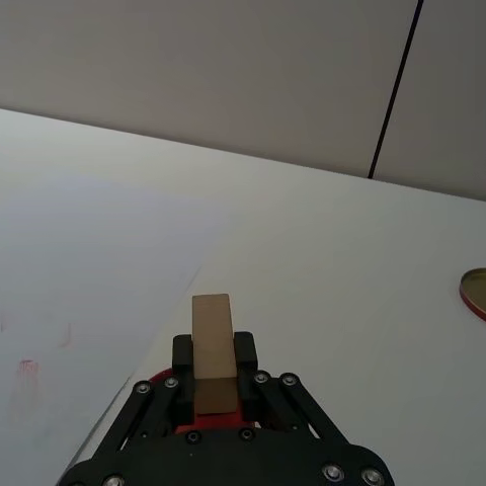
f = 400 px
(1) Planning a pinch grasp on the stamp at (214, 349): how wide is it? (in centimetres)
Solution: 1.8 cm
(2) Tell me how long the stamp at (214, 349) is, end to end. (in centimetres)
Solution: 5.2 cm
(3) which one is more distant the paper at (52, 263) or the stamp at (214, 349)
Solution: the paper
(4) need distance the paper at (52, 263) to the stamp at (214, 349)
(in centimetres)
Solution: 19.2 cm
